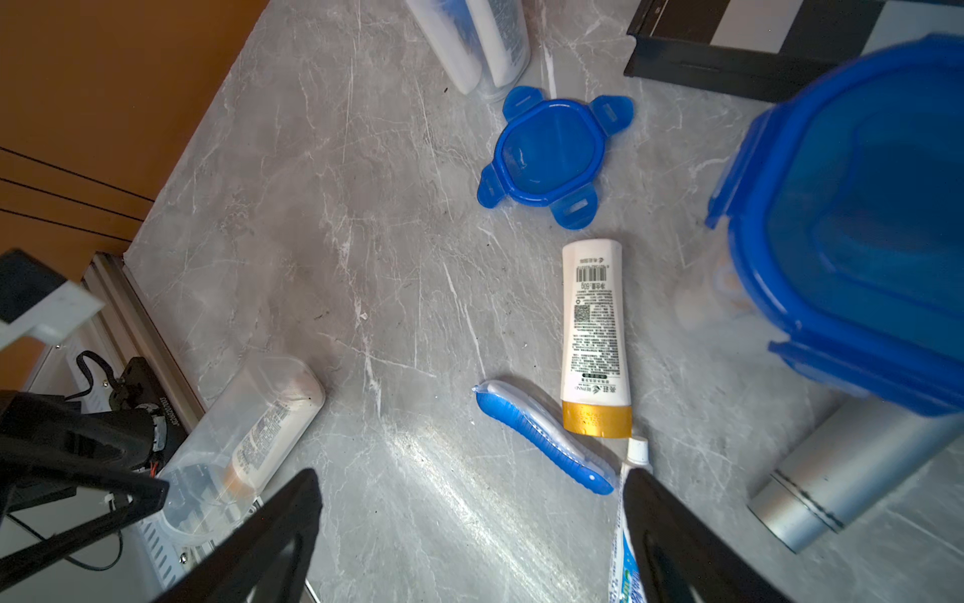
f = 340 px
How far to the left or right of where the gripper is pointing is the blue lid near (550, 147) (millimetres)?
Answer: right: 60 mm
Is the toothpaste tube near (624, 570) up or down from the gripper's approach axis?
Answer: down
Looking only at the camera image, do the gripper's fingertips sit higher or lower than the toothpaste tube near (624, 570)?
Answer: higher
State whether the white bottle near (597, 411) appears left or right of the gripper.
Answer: right
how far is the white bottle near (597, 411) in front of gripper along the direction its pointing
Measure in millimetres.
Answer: 96 mm
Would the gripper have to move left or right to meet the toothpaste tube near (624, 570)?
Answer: right
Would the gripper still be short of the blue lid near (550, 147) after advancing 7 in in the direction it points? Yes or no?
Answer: yes
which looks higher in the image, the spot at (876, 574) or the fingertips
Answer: the fingertips
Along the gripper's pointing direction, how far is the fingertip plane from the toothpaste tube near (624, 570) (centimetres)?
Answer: 5.2 cm
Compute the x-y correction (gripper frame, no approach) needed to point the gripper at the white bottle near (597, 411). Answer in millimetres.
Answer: right: 78 mm, then down: 67 mm
